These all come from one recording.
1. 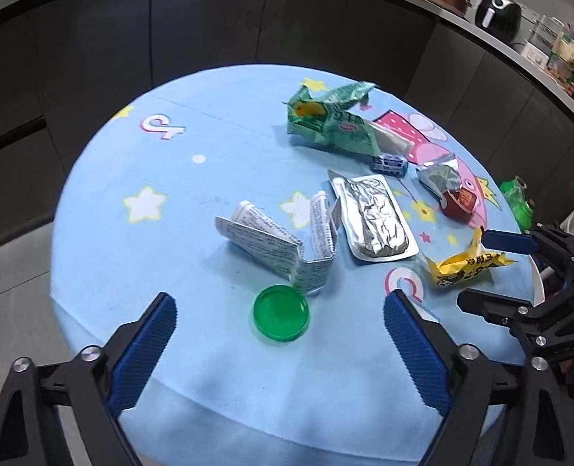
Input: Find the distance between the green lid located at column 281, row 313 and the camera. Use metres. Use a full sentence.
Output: The green lid located at column 281, row 313 appears at a camera distance of 0.177m.
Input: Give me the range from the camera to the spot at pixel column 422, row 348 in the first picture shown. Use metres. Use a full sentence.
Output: The range from the camera to the spot at pixel column 422, row 348 in the first picture shown is 0.075m.
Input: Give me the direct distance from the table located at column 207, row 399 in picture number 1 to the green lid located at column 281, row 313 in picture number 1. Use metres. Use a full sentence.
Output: Taking depth into account, the table located at column 207, row 399 in picture number 1 and the green lid located at column 281, row 313 in picture number 1 are 0.073m apart.
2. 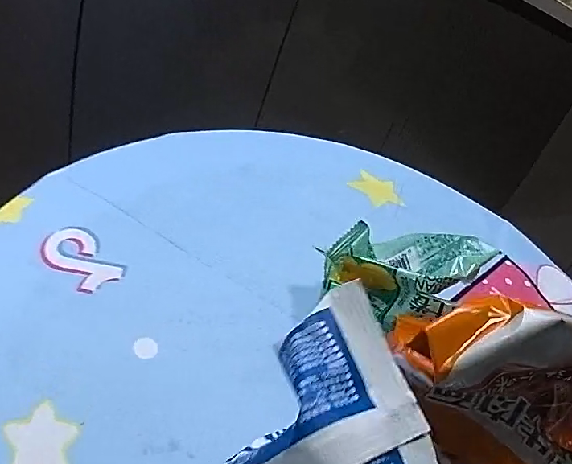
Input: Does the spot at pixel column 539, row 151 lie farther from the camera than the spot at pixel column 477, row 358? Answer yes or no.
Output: Yes
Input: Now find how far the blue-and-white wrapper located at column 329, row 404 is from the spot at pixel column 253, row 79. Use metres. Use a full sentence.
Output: Between the spot at pixel column 253, row 79 and the blue-and-white wrapper located at column 329, row 404, the distance is 0.743m.
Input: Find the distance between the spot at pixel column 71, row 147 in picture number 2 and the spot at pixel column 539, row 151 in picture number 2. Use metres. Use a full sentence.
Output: distance from the spot at pixel column 71, row 147 in picture number 2 to the spot at pixel column 539, row 151 in picture number 2 is roughly 1.329m
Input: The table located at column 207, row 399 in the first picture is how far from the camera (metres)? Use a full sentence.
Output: Measured from the camera, the table located at column 207, row 399 in the first picture is 0.138m away.
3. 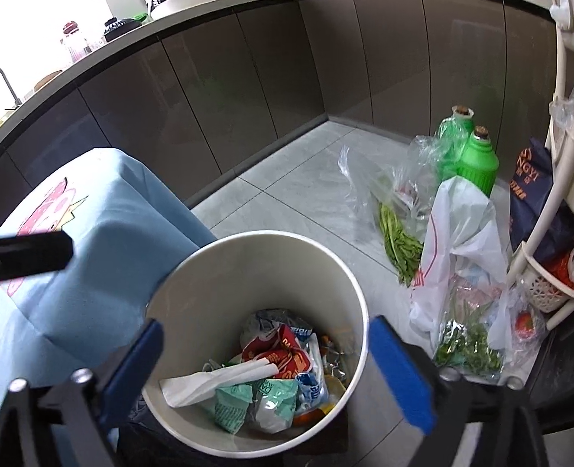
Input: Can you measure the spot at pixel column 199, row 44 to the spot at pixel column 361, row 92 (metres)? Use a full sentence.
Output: The vector from the spot at pixel column 199, row 44 to the spot at pixel column 361, row 92 has a length of 0.729m.
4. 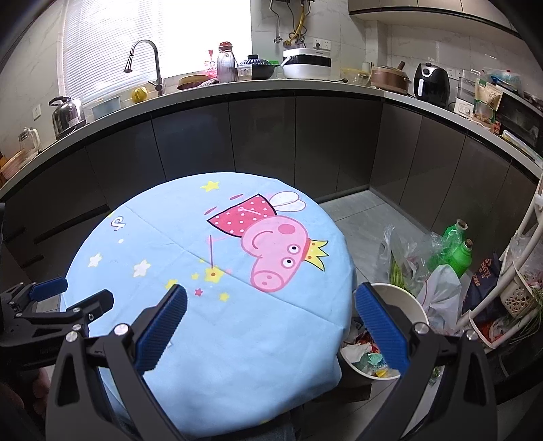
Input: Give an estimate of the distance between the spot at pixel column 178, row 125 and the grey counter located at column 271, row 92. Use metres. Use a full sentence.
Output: distance from the spot at pixel column 178, row 125 to the grey counter located at column 271, row 92 is roughly 0.434m
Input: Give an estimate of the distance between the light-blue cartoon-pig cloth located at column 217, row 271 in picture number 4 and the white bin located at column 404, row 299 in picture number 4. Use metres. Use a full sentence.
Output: The distance separating the light-blue cartoon-pig cloth located at column 217, row 271 in picture number 4 and the white bin located at column 404, row 299 in picture number 4 is roughly 0.354m.
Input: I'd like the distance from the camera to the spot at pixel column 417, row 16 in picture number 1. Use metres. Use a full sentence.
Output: Along the camera's viewing axis, the spot at pixel column 417, row 16 in picture number 1 is 0.914m out.
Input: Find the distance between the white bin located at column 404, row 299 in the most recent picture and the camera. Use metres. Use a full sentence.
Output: The depth of the white bin located at column 404, row 299 in the most recent picture is 0.338m.
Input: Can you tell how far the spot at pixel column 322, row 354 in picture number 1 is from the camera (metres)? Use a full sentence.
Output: The spot at pixel column 322, row 354 in picture number 1 lies at roughly 0.169m from the camera.
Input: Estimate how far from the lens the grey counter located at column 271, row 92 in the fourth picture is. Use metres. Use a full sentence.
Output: Seen from the camera, the grey counter located at column 271, row 92 in the fourth picture lies at a depth of 0.806m.
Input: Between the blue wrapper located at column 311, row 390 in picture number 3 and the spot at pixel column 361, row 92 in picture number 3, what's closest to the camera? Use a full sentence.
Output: When the blue wrapper located at column 311, row 390 in picture number 3 and the spot at pixel column 361, row 92 in picture number 3 are compared by distance to the camera, the closer is the blue wrapper located at column 311, row 390 in picture number 3.
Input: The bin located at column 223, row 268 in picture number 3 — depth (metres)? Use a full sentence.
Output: The depth at the bin located at column 223, row 268 in picture number 3 is 0.266m.
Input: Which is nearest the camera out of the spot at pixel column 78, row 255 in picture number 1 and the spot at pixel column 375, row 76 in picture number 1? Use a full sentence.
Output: When the spot at pixel column 78, row 255 in picture number 1 and the spot at pixel column 375, row 76 in picture number 1 are compared by distance to the camera, the closer is the spot at pixel column 78, row 255 in picture number 1.
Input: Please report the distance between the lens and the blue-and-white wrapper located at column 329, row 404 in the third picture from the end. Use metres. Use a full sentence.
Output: From where the picture was taken, the blue-and-white wrapper located at column 329, row 404 in the third picture from the end is about 0.139m away.
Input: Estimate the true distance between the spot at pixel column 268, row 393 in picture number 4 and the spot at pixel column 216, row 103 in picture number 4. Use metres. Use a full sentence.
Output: Between the spot at pixel column 268, row 393 in picture number 4 and the spot at pixel column 216, row 103 in picture number 4, the distance is 0.930m.
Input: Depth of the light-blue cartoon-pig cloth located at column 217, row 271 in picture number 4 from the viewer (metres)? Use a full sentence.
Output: The depth at the light-blue cartoon-pig cloth located at column 217, row 271 in picture number 4 is 0.287m.
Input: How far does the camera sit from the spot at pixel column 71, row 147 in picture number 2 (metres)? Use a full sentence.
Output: Judging by eye, the spot at pixel column 71, row 147 in picture number 2 is 0.721m from the camera.
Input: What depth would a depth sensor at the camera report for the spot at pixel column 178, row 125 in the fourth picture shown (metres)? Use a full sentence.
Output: The distance from the camera to the spot at pixel column 178, row 125 in the fourth picture shown is 0.732m.
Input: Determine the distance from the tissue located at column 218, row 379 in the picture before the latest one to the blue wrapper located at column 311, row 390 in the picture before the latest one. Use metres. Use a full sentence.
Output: The estimated distance from the blue wrapper located at column 311, row 390 in the picture before the latest one to the tissue located at column 218, row 379 in the picture before the latest one is 0.086m.
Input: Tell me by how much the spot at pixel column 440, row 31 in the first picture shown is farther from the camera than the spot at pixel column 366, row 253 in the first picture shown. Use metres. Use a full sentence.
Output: The spot at pixel column 440, row 31 in the first picture shown is more remote from the camera than the spot at pixel column 366, row 253 in the first picture shown by 0.793m.
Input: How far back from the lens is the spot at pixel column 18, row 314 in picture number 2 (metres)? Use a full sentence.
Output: In camera coordinates, the spot at pixel column 18, row 314 in picture number 2 has a depth of 0.228m.
